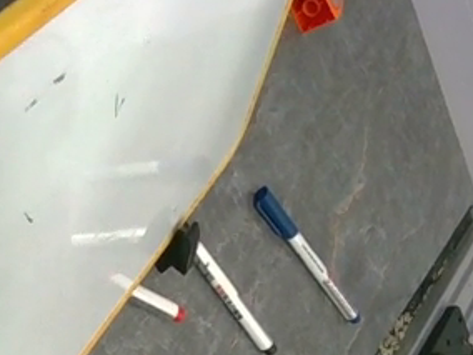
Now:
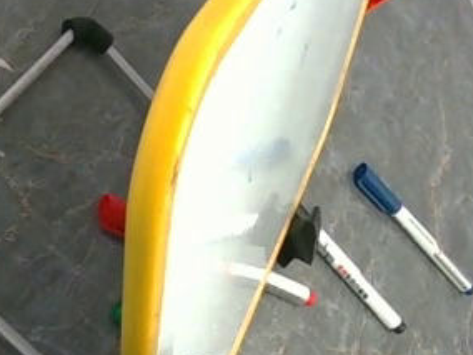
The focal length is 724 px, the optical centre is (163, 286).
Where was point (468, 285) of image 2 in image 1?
[354, 314]
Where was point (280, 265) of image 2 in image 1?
[153, 279]
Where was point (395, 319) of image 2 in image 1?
[266, 341]
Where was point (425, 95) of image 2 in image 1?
[350, 123]
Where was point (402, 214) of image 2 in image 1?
[296, 240]
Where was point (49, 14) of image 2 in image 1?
out of view
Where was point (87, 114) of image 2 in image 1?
out of view
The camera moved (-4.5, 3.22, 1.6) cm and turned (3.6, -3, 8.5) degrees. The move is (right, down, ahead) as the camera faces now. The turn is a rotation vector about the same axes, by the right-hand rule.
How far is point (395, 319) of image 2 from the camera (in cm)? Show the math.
Match in image 1: (266, 341)
Lens distortion: small
With the camera's turn undone = (266, 341) rotated by (-3.6, 3, -8.5) degrees = (316, 369)
Parallax in x = 316 − 395 = -79 px
Pixels from centre = 316 − 163 = 153 px
Depth = (focal length × move right − pixels from centre × move ahead) ÷ parallax = (724 × (-4.5) − 153 × 1.6) ÷ (-79) = (-3258 − 244.8) ÷ (-79) = -3502.8 ÷ (-79) = 44.3 cm
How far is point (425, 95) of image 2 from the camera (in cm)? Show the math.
Match in image 1: (350, 123)
Lens distortion: small
With the camera's turn undone = (350, 123) rotated by (-3.6, 3, -8.5) degrees = (365, 140)
Parallax in x = 365 − 425 = -60 px
Pixels from centre = 365 − 163 = 202 px
Depth = (focal length × move right − pixels from centre × move ahead) ÷ parallax = (724 × (-4.5) − 202 × 1.6) ÷ (-60) = (-3258 − 323.2) ÷ (-60) = -3581.2 ÷ (-60) = 59.7 cm
